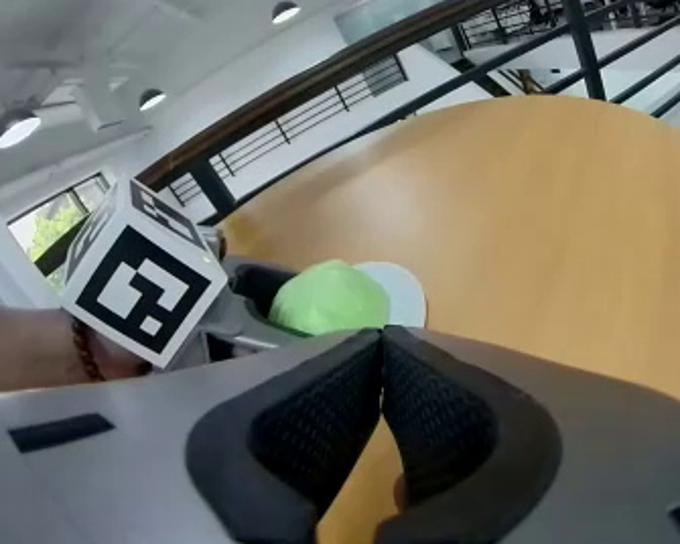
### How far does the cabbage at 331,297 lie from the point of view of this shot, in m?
around 0.239 m

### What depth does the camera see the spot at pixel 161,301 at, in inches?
around 6.2 in

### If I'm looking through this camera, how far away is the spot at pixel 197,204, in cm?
around 642.6 cm

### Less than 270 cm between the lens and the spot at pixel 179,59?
no

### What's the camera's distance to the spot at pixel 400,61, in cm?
around 518.1 cm

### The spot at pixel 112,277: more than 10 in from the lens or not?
no

